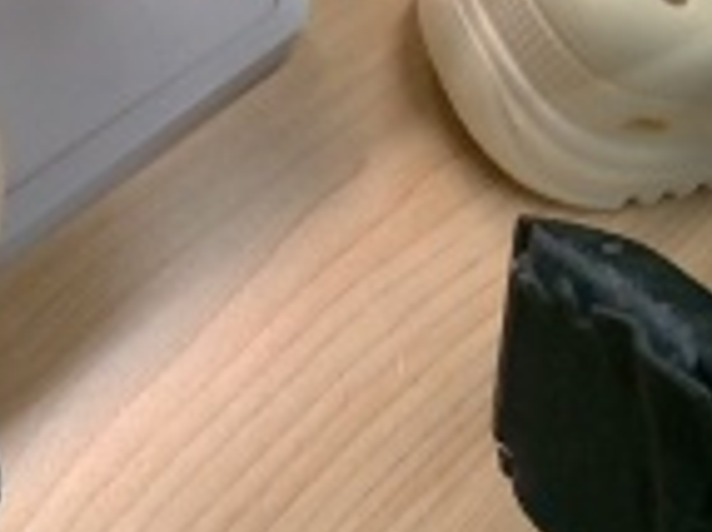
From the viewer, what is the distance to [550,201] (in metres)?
0.350

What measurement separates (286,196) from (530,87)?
7.4cm

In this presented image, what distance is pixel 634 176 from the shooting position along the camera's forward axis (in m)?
0.344

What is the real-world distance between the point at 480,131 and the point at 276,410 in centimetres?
11.0

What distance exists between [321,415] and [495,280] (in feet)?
0.252

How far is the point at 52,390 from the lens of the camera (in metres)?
0.241

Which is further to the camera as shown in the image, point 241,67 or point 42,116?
point 241,67

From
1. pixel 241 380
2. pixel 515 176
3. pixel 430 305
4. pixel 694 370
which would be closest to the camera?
pixel 694 370

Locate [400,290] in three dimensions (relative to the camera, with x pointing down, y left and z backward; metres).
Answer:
(0.007, -0.011, -0.304)

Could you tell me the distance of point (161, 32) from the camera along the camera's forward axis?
30.1 centimetres

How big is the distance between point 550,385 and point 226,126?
218 millimetres

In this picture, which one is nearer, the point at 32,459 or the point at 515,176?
the point at 32,459

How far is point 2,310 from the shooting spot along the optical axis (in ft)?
0.806

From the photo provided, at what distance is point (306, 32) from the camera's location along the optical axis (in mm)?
344

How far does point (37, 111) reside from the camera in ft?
0.883

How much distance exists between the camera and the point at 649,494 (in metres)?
0.088

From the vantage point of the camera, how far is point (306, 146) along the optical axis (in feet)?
1.041

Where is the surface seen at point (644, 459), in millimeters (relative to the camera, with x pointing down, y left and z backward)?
(15, -21, -88)

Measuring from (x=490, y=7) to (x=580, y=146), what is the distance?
47mm

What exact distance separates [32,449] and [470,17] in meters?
0.177

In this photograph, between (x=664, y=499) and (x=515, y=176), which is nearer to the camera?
(x=664, y=499)

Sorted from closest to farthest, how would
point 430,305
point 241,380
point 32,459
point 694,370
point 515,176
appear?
point 694,370
point 32,459
point 241,380
point 430,305
point 515,176

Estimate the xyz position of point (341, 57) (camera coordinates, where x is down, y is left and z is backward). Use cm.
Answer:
(-6.5, 0.6, -34.4)
